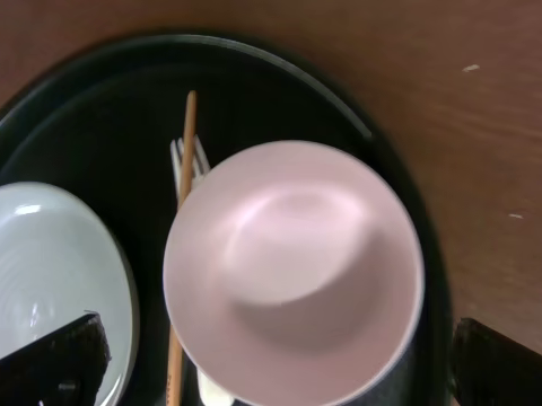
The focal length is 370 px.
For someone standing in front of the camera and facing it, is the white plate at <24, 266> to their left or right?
Right

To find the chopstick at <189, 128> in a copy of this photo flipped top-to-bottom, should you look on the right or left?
Left

